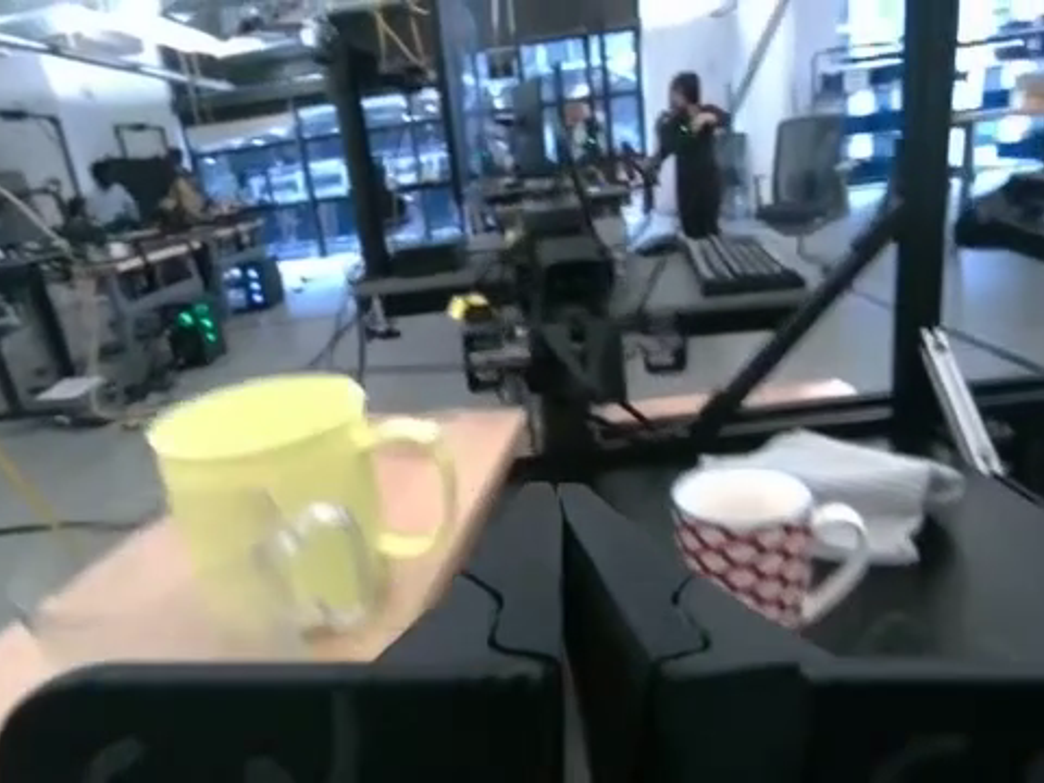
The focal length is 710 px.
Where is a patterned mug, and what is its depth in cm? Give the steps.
Position in the image: (751, 518)
Opposite edges: (672, 491), (855, 587)
Size in the image = √((855 - 672)² + (587 - 491)²) = 207 px
True size ≈ 13.0 cm
Depth = focal length × true size / size in the image = 710 × 13.0 / 207 = 44.6 cm
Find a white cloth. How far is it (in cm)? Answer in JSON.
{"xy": [895, 488], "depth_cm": 53.7}
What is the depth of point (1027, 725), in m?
0.036
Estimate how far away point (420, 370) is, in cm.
376.9
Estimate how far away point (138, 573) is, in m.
0.366
